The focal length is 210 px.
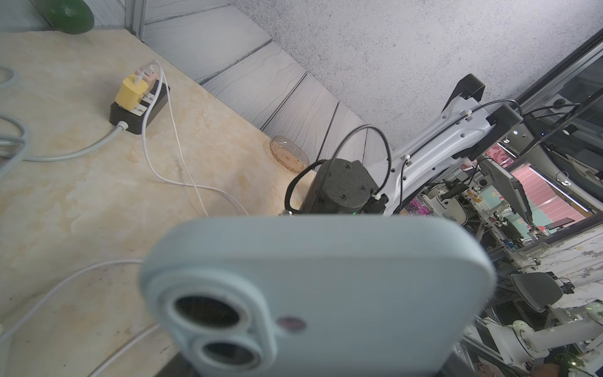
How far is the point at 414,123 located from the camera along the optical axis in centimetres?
75.2

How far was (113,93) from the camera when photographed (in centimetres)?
40.6

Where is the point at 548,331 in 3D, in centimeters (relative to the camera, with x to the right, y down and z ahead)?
(80.6, 41.9, 70.4)

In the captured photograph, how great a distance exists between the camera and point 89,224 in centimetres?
27.2

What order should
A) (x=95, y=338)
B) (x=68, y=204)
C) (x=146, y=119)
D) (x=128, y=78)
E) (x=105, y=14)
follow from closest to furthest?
(x=95, y=338)
(x=68, y=204)
(x=128, y=78)
(x=146, y=119)
(x=105, y=14)

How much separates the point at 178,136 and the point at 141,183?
0.142 m

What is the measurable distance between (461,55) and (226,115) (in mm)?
701

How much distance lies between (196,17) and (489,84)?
87.6cm

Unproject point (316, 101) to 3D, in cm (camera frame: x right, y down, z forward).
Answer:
(2.9, -30.4, 71.0)

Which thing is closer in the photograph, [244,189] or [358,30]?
[244,189]

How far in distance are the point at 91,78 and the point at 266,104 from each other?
408 mm

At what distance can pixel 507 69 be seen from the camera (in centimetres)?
63.1

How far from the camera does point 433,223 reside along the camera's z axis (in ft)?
0.161

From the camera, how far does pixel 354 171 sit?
222mm

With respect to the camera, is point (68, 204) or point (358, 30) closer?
point (68, 204)

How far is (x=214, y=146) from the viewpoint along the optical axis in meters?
0.490

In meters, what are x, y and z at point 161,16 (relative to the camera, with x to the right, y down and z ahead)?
(-0.383, -0.445, 0.552)

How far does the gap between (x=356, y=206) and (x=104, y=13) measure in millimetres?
720

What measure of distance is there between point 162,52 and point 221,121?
0.876 feet

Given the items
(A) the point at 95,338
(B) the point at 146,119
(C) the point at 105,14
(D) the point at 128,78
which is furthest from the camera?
(C) the point at 105,14

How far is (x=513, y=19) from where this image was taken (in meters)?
0.549

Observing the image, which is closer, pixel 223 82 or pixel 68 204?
pixel 68 204

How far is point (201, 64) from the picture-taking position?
61.6 cm
